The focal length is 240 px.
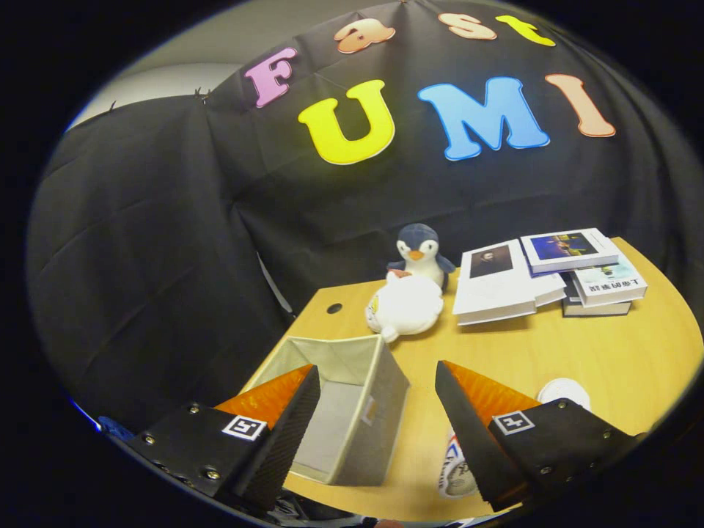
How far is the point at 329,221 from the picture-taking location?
89.5 centimetres

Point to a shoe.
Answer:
(457,469)

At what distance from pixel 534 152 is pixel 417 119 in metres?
0.388

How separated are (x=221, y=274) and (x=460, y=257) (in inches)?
38.13

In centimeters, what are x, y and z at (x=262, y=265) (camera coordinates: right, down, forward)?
(-43.8, 0.7, 112.5)

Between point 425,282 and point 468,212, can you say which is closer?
point 425,282

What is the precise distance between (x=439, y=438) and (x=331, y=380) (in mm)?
263

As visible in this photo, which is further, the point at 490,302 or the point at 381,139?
the point at 381,139

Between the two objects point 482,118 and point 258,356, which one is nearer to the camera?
point 482,118

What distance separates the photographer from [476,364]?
366 mm

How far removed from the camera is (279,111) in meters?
0.743

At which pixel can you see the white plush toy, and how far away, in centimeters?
(405, 304), 49.6 centimeters

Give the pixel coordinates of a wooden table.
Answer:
(603, 359)

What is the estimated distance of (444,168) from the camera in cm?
65.5

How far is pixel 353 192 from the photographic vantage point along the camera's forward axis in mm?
808

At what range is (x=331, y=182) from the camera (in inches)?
32.24

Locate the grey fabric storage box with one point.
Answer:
[354,411]

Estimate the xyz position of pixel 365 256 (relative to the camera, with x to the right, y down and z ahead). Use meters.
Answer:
(0.051, -0.034, 0.907)

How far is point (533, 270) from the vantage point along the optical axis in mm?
424

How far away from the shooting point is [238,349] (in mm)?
944

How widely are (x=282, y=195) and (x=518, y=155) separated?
2.851 ft
